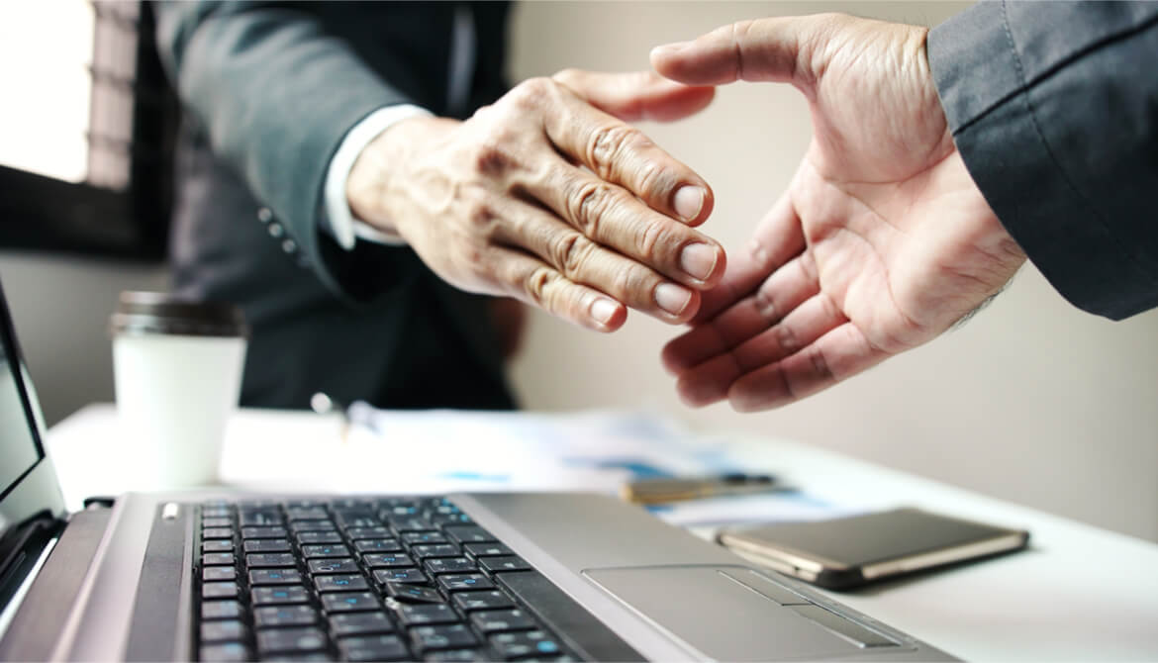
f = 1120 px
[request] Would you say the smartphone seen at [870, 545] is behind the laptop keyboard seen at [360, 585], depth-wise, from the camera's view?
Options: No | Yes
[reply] Yes
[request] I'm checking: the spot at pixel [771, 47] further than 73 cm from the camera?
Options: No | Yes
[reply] No
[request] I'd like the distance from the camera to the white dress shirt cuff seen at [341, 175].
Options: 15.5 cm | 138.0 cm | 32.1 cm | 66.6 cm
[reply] 66.6 cm
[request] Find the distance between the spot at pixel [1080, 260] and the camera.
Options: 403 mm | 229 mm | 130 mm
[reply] 403 mm
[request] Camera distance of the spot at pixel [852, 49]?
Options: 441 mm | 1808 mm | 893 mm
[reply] 441 mm
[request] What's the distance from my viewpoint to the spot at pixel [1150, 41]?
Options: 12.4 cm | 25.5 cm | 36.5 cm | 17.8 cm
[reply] 36.5 cm
